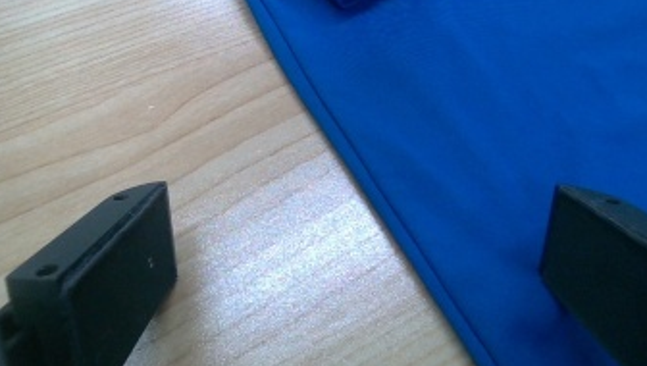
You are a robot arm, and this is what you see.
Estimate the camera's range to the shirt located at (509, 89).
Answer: Close to 12.5 cm.
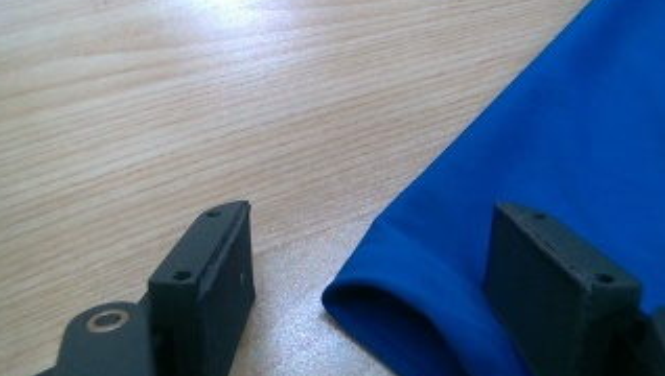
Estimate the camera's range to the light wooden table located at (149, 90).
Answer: Close to 14.4 cm.
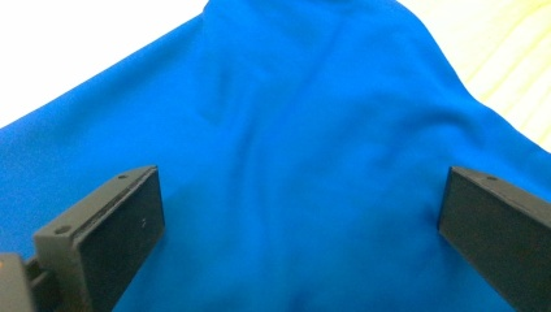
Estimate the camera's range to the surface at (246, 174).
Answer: Close to 9.9 cm.
